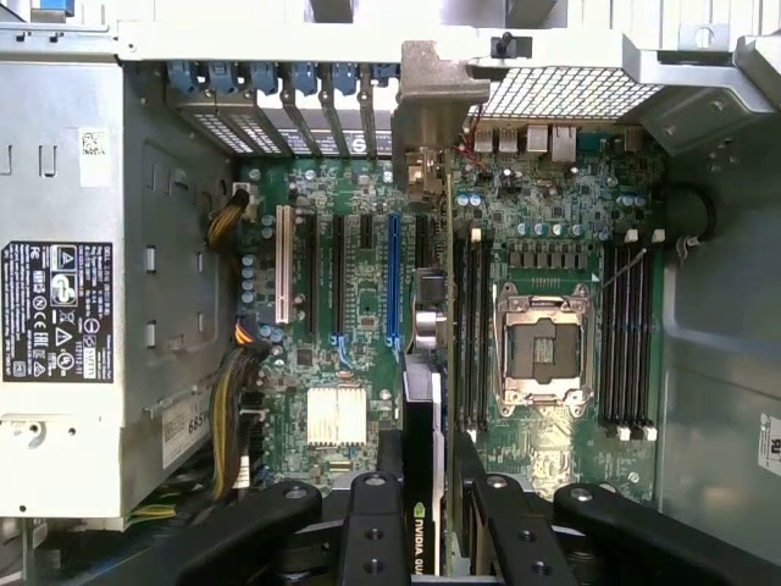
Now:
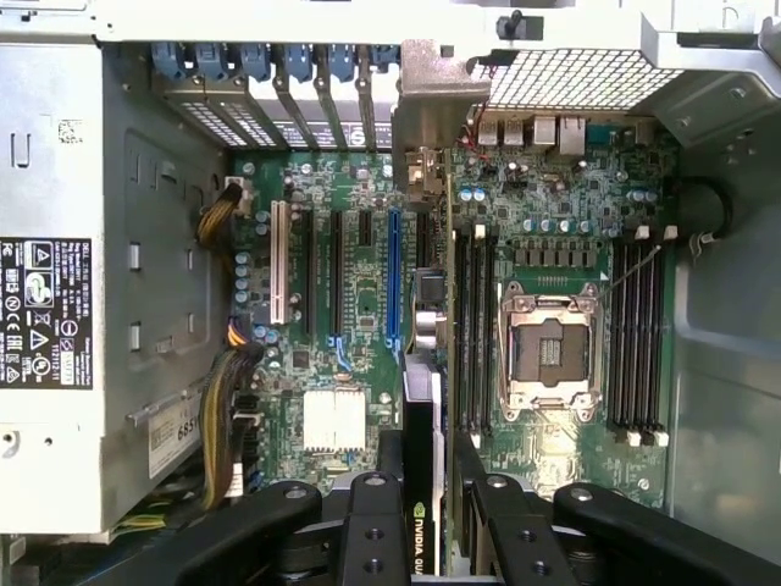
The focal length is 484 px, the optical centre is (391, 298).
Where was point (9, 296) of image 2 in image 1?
[36, 296]
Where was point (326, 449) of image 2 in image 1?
[329, 444]
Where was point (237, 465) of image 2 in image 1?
[244, 458]
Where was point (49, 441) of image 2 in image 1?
[72, 431]
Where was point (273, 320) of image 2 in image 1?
[278, 320]
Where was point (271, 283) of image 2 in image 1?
[276, 284]
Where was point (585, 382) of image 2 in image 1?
[577, 379]
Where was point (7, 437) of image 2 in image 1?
[33, 427]
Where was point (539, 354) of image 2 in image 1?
[533, 352]
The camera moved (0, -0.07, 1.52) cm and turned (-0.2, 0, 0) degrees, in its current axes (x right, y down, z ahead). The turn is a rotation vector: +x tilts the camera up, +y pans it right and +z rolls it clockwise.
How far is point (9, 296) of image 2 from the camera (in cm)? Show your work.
Same point in image 1: (36, 296)
Lens distortion: small
Corrected for the turn = (36, 296) rotated by (0.2, 0, 0) degrees = (36, 294)
Disparity in x = 36 - 9 = 27 px
Pixels from centre = 36 - 391 = -355 px
Depth = (focal length * move right - pixels from centre * move ahead) / disparity = (484 * 0 - (-355) * 1.52) / 27 = (0 - (-539.6)) / 27 = 539.6 / 27 = 20.0 cm
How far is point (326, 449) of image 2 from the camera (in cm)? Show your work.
Same point in image 1: (329, 444)
Lens distortion: small
Corrected for the turn = (329, 444) rotated by (0.2, 0, 0) degrees = (329, 442)
Disparity in y = 442 - 449 = -7 px, too small to triangulate
Estimated depth ≈ 35.1 cm
